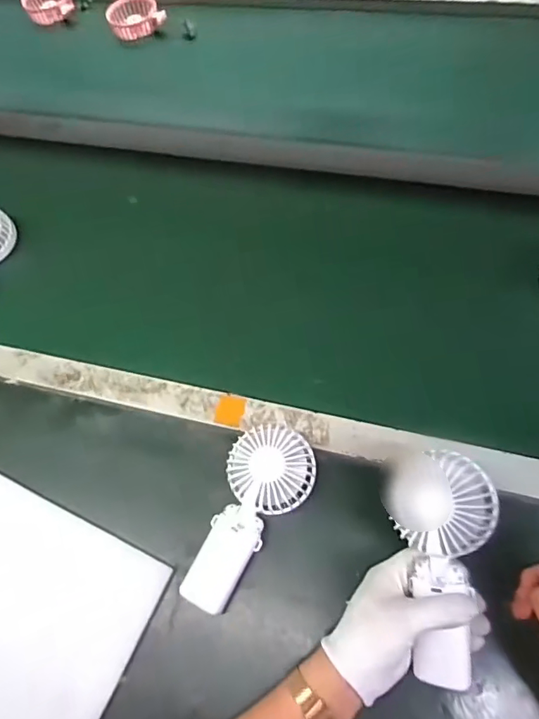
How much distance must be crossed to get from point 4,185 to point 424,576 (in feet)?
2.38

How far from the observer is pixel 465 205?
660mm

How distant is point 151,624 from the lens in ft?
1.52

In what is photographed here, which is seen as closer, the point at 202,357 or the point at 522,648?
the point at 522,648

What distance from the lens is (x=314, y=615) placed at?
1.498ft

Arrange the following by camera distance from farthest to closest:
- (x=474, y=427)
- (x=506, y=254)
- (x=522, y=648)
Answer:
(x=474, y=427), (x=506, y=254), (x=522, y=648)

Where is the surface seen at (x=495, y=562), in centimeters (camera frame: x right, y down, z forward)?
(20.9, 18.7, 45.5)

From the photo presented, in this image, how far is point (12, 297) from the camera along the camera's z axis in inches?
27.45

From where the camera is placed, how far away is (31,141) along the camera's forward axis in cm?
74.2

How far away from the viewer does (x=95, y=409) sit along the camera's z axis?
55.9 cm

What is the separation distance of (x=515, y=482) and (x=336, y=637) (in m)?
0.23

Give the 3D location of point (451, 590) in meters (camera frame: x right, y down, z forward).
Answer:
(0.146, 0.186, 0.396)

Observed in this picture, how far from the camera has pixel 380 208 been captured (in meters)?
0.73

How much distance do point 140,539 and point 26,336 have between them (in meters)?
0.37

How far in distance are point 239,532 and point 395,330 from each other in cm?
43.4

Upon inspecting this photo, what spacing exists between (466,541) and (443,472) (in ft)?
0.19

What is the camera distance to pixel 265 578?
47.2cm

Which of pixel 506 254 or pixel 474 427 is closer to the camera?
pixel 506 254

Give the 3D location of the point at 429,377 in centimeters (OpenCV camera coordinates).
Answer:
(24.4, 2.8, 75.6)

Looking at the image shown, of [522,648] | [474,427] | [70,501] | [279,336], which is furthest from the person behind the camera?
[279,336]

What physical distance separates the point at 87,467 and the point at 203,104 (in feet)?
1.83

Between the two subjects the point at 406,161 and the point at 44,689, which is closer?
the point at 44,689

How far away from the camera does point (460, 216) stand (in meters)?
0.67
